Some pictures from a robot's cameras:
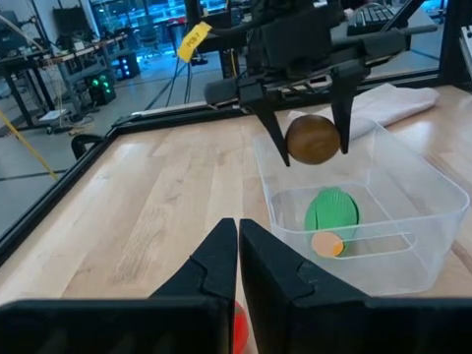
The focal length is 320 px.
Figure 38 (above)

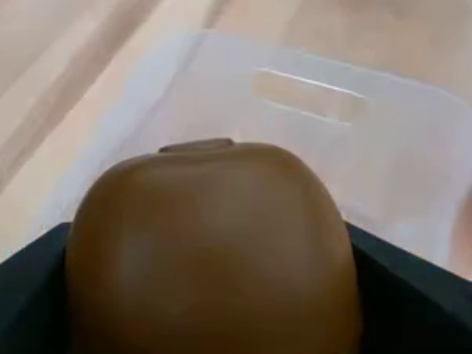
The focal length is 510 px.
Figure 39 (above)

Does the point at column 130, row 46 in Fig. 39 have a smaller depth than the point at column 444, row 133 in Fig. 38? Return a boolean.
true

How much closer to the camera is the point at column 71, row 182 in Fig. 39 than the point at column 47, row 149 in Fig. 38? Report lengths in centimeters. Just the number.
310.0

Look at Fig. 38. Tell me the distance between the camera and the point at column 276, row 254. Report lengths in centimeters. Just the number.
7.9

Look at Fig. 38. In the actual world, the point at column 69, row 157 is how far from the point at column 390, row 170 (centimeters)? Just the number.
331.5

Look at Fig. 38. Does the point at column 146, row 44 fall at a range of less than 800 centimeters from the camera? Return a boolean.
true

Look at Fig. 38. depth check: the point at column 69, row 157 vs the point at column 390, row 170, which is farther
point at column 69, row 157

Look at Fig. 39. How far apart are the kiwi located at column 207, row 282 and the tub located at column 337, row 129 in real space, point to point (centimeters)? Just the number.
24.3

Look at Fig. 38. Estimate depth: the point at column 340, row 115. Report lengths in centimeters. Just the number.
31.7

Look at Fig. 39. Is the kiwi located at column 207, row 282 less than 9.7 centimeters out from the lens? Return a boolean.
true

